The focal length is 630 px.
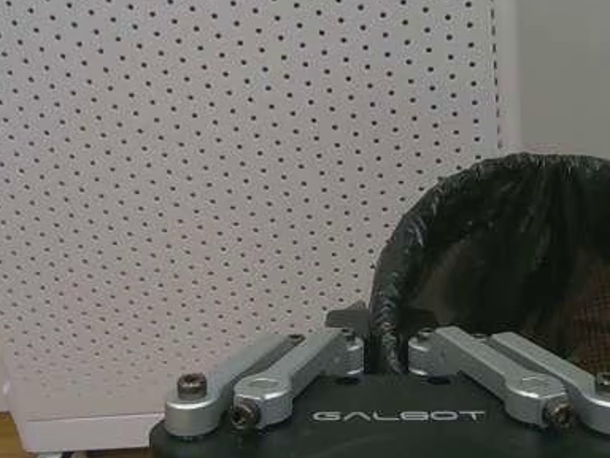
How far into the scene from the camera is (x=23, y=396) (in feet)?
2.30

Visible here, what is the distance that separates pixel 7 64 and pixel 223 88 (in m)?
0.19

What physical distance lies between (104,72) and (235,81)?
11.4 centimetres

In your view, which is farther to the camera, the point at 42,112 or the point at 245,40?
the point at 42,112

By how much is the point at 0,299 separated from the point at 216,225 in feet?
0.80

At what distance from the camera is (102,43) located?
0.53 meters

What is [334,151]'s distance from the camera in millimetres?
540

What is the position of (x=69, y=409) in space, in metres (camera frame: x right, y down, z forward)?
(-0.251, 0.191, 0.701)

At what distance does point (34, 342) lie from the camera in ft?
2.19

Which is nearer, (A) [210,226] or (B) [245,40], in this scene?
(B) [245,40]

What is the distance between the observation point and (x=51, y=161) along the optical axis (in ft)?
1.90

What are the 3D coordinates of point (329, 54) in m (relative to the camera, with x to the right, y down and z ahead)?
(0.020, -0.143, 0.506)

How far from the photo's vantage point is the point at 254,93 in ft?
1.73

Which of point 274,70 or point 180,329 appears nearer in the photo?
point 274,70

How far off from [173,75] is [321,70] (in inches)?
4.96

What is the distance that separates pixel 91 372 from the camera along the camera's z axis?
676mm

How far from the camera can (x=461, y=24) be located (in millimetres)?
483

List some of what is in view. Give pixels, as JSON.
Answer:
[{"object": "bin", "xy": [536, 217]}]
